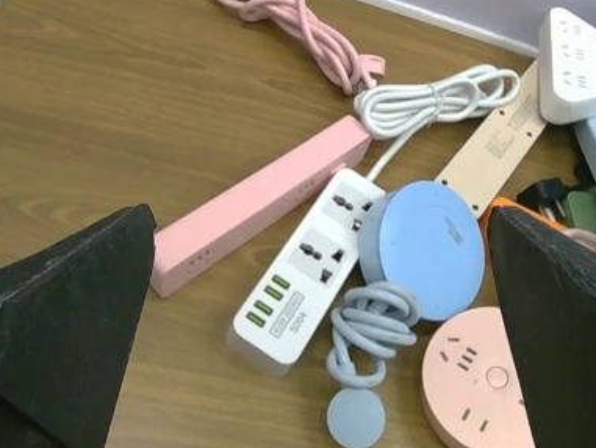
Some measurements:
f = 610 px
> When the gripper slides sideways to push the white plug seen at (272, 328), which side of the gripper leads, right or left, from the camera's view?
Left
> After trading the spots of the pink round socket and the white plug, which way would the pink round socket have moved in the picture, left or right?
Left
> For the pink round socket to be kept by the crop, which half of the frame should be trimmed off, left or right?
Left
